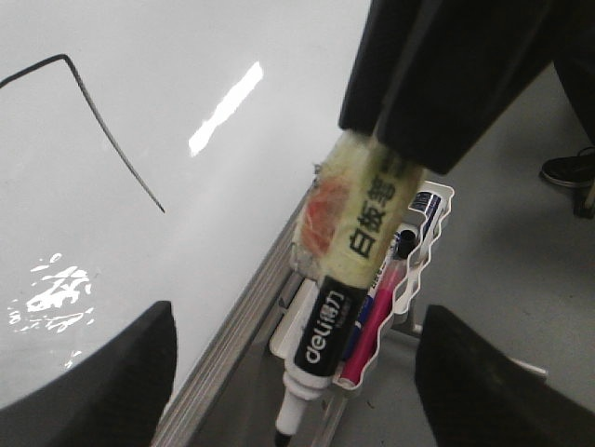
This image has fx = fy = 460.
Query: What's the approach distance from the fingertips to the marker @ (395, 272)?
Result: 302 mm
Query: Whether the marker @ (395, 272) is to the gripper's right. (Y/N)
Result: Y
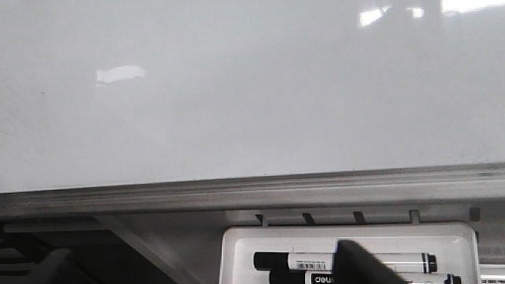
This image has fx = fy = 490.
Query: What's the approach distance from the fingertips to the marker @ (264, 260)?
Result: 264 mm
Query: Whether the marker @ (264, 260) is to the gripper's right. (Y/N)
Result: Y
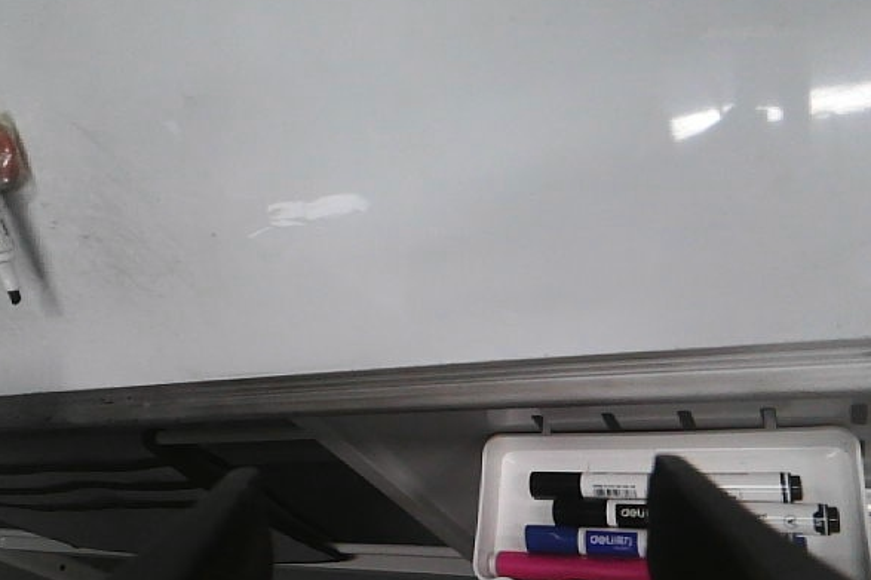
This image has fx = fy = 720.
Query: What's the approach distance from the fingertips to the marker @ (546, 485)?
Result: 264 mm
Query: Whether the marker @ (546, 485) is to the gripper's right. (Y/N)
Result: Y
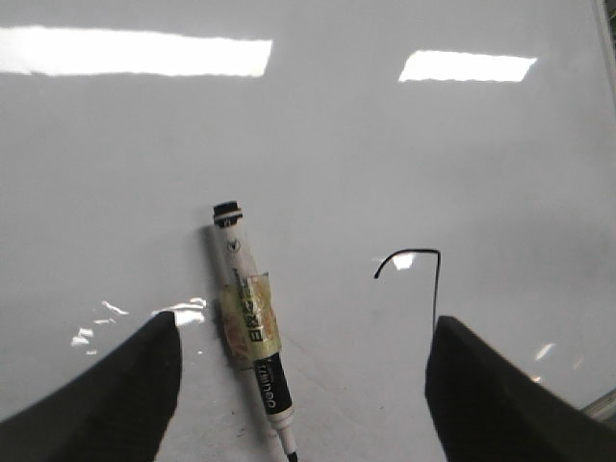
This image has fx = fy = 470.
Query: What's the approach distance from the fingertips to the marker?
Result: 106 mm
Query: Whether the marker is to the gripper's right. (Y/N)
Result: N
